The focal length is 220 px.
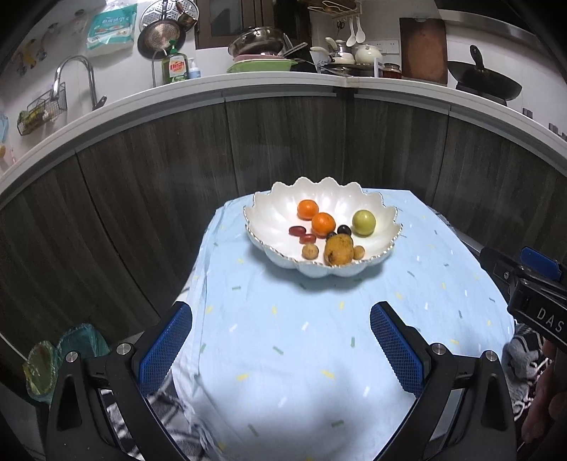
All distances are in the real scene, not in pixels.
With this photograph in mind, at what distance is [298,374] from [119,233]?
543 millimetres

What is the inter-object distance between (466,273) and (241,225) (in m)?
0.478

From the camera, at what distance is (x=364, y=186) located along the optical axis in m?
0.754

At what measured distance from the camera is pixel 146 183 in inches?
17.83

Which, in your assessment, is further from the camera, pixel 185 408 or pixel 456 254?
pixel 456 254

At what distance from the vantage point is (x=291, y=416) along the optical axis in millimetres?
176

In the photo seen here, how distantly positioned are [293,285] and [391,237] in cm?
18.3

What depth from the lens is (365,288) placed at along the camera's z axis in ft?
1.037

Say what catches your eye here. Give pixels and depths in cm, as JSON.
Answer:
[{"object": "fruits", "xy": [340, 251], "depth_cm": 32.5}, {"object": "blue cloth", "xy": [283, 354], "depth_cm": 24.0}, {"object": "scalloped white bowl", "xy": [269, 220], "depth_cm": 43.7}]

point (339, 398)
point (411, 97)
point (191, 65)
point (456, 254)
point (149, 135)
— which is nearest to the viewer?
point (339, 398)

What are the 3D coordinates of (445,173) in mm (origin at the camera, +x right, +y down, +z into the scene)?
(459, -188, 457)

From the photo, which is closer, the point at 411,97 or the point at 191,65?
the point at 411,97

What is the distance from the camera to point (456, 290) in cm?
27.8

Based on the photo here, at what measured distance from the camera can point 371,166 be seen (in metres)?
0.687

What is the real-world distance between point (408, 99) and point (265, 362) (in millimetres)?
708

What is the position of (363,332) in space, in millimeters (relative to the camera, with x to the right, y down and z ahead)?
(108, 120, 255)

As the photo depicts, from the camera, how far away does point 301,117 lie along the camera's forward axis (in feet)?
1.957

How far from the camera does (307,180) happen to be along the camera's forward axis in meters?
0.483
